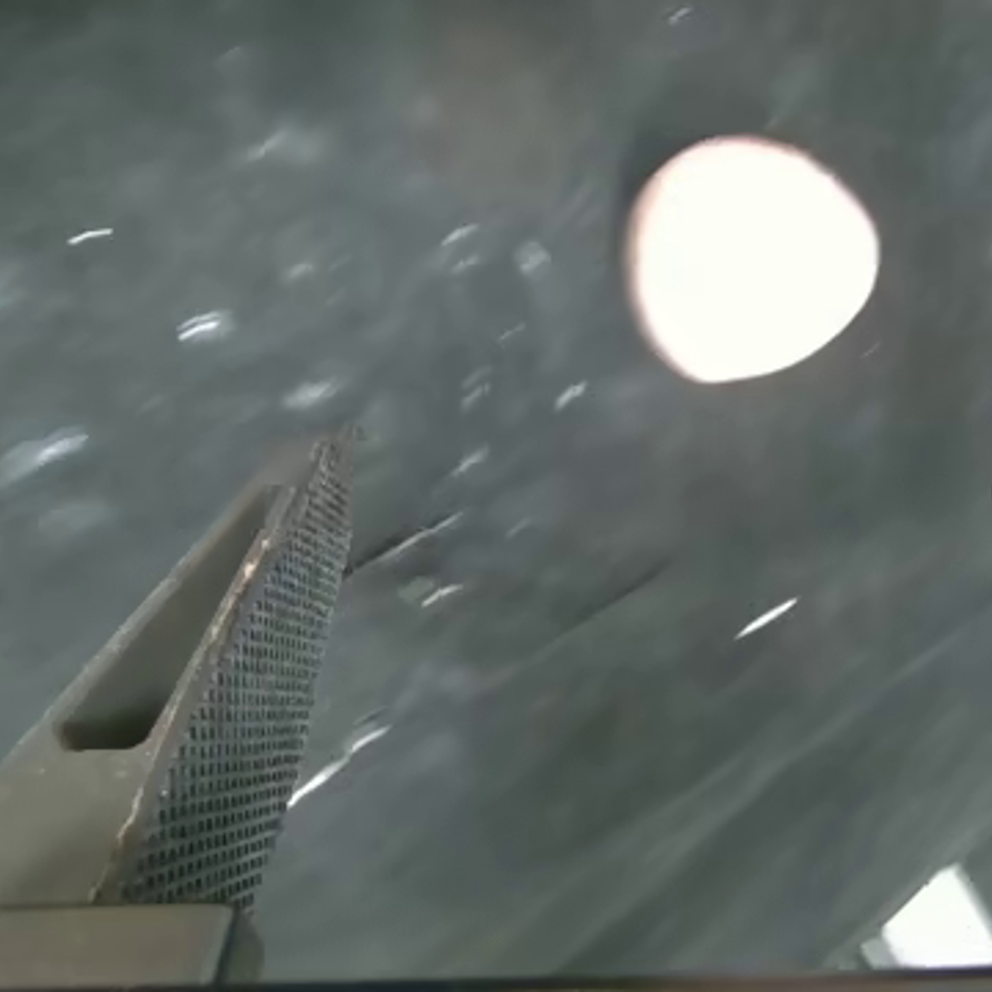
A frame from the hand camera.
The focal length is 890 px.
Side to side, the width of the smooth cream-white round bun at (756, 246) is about 7.1cm.
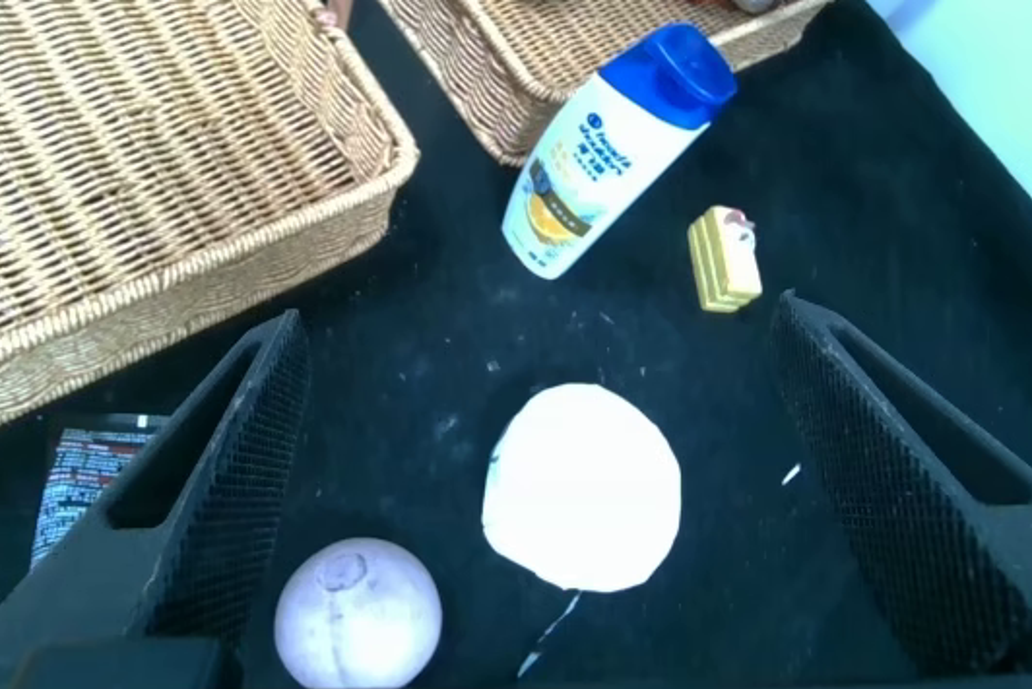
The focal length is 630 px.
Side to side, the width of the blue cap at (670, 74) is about 4.6cm.
